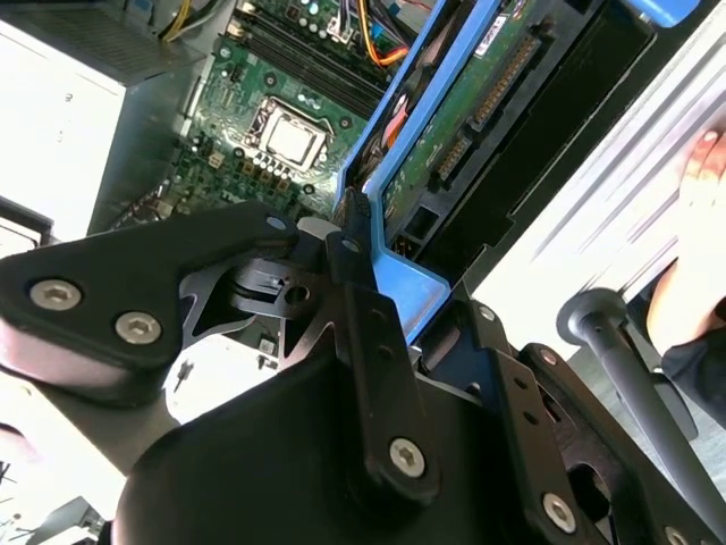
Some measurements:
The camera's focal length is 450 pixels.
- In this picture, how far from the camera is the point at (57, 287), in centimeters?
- 6.9 cm
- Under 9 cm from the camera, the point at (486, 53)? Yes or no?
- No
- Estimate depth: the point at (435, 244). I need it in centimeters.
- 13.8 cm
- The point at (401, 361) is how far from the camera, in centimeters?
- 8.3 cm
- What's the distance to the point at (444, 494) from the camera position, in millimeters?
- 70 mm
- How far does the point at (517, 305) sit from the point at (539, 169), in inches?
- 17.4 in
